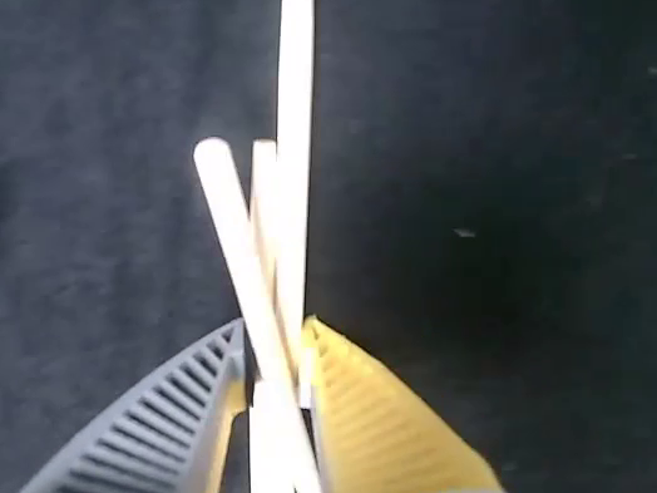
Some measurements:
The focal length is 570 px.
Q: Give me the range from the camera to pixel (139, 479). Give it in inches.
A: It's 3.3 in away.
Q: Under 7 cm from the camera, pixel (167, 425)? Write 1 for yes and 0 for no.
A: 0
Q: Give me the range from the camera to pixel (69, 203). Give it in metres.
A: Roughly 0.103 m.
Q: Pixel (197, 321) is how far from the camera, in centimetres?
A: Around 11.4 cm.
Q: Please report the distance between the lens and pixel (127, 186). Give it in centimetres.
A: That's 10.3 cm.
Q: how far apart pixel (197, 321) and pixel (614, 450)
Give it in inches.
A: About 3.9 in apart.
